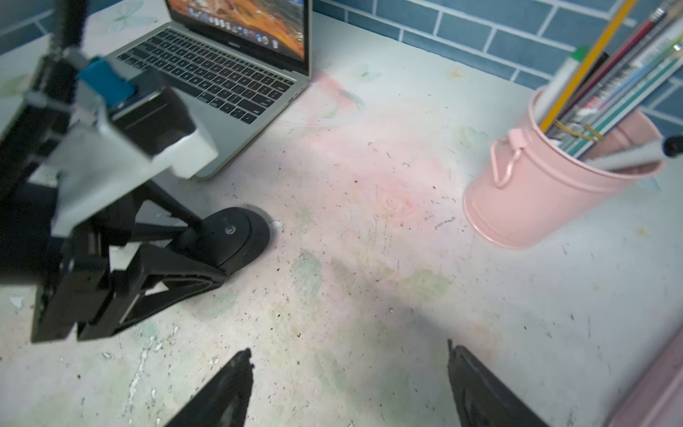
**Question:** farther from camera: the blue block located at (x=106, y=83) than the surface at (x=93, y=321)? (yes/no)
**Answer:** no

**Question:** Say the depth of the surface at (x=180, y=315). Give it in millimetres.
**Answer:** about 220 mm

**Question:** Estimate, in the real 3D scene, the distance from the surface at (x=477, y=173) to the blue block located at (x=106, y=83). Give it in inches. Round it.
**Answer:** about 14 in

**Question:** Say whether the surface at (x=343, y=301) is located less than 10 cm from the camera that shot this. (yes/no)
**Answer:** no

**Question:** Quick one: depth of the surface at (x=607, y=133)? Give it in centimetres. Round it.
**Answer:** about 18 cm

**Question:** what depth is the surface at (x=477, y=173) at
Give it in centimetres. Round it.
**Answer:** about 31 cm

